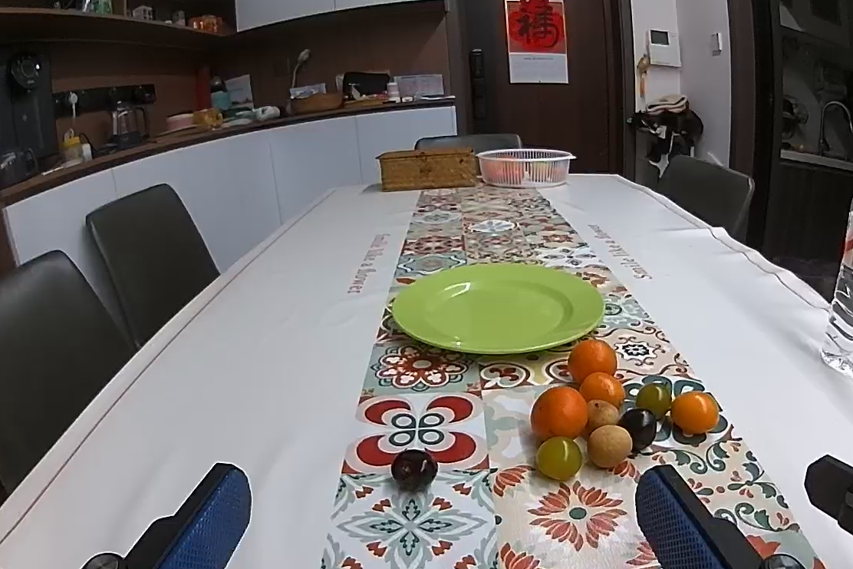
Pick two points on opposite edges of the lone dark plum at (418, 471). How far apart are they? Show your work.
Actual size: about 2.9 cm
Endpoints: (390, 471), (437, 471)
Size in pixels = 437 - 390 = 47 px
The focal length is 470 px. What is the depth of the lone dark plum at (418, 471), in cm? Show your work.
Distance = focal length * actual size / size in pixels = 470 * 2.9 / 47 = 29.0 cm
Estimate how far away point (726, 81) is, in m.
1.650
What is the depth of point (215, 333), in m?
0.518
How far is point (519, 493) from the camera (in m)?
0.279
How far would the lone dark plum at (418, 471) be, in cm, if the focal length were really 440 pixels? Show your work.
Distance = focal length * actual size / size in pixels = 440 * 2.9 / 47 = 27.1 cm
